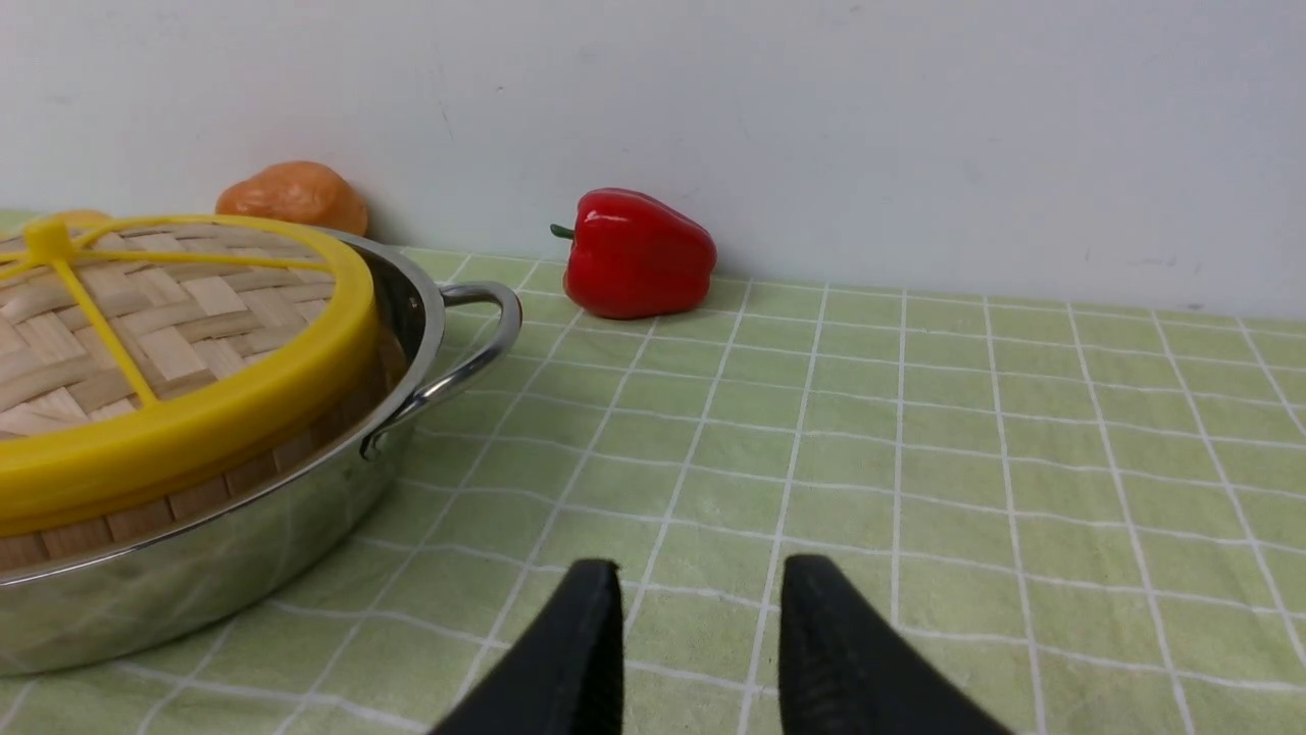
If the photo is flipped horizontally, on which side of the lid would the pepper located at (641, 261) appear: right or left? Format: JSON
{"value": "left"}
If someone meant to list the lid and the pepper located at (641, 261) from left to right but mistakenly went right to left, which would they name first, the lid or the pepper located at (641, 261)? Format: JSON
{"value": "the pepper"}
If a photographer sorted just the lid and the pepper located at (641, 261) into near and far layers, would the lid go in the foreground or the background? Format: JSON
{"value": "the foreground"}
